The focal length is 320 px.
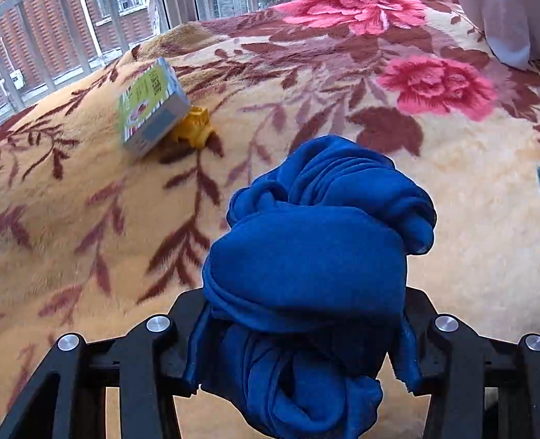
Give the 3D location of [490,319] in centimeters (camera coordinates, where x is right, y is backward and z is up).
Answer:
(15.7, -18.2, -7.8)

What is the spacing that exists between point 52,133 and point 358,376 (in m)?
0.52

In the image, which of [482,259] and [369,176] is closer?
[369,176]

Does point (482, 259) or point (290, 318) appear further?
point (482, 259)

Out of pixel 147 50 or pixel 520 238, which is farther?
pixel 147 50

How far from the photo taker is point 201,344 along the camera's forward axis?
0.08m

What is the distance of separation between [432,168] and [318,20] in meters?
0.41

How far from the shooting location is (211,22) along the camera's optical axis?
1.718 feet

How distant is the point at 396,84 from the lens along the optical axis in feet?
1.29

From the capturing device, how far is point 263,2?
646 mm

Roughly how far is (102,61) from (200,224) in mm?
604

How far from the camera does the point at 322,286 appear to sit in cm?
7.9

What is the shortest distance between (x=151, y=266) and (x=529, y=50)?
692 mm

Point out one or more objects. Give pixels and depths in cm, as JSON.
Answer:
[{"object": "bundled blue cloth", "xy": [317, 280], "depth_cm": 8.0}, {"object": "cream blanket", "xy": [482, 238], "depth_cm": 22.6}]

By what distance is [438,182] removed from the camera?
0.29 meters

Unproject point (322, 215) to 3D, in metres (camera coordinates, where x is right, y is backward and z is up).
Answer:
(0.015, -0.087, 0.001)

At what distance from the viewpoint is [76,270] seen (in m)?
0.27

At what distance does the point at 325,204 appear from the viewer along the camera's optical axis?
0.326 ft
